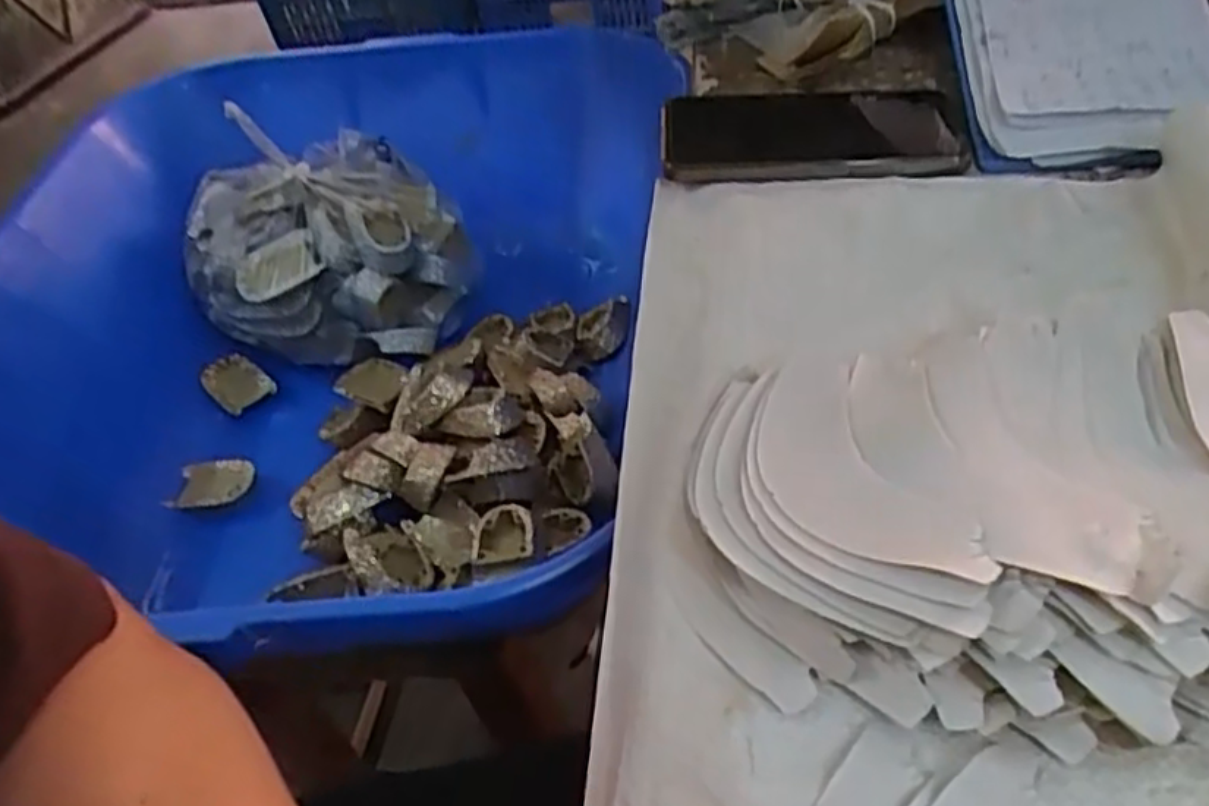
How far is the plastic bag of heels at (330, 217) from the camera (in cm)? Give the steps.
Edge pixels: (190, 202), (466, 292)
Actual size ~ 23.3 cm
Apparent size = sqrt((466 - 190)**2 + (292 - 202)**2) = 290 px
Focal length ~ 950 px
Distance from the camera = focal length * actual size / apparent size = 950 * 23.3 / 290 = 76.3 cm
